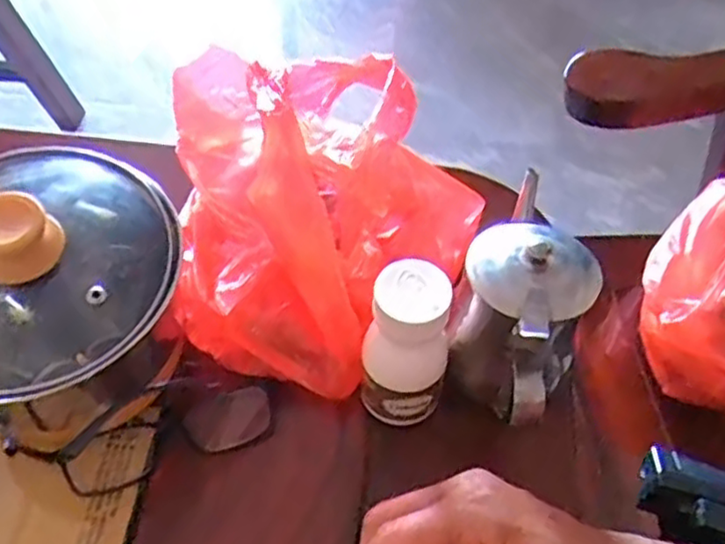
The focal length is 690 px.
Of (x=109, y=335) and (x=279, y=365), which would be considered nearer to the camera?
(x=109, y=335)

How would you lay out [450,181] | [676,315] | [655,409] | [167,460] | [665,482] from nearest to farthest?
[665,482] < [167,460] < [450,181] < [676,315] < [655,409]

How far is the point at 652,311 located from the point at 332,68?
410mm

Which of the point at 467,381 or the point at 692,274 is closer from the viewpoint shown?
the point at 467,381

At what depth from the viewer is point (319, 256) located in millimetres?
399

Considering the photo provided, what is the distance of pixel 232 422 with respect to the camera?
42.4 cm

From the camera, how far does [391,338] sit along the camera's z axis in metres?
0.37

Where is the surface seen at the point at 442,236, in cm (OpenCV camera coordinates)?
(5.4, -2.4, 46.7)

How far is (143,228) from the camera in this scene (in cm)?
40.1

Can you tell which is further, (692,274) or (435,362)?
(692,274)

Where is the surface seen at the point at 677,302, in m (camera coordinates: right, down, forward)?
(0.300, 0.029, 0.663)

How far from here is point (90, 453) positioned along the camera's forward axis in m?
0.41

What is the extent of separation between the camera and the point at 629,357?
75.9 centimetres

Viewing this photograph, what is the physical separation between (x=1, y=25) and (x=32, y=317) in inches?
39.43

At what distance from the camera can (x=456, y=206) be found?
492 mm

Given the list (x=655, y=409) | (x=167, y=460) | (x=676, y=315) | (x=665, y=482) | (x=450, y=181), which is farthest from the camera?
(x=655, y=409)

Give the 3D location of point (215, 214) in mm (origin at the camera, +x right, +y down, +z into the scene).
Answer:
(-99, -39, 469)

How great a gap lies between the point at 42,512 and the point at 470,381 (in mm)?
261

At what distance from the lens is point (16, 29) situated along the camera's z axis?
3.954 feet

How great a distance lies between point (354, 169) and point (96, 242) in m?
0.15

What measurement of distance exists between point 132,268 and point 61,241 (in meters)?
0.04

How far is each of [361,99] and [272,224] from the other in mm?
119

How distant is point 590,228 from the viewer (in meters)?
1.31
